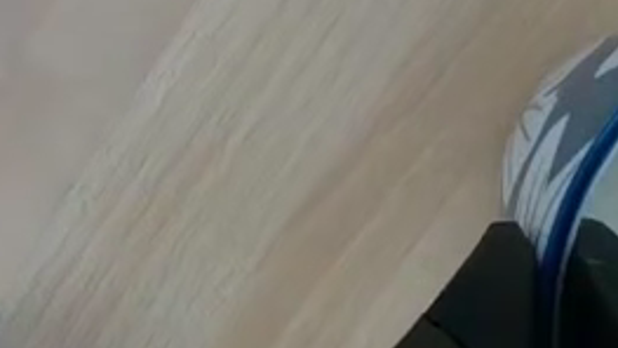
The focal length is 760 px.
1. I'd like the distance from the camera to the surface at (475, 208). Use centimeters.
20.8 centimeters
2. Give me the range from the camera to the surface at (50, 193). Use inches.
13.6 inches
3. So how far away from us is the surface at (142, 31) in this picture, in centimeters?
34.0 centimeters
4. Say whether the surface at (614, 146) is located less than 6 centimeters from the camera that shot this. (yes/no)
No
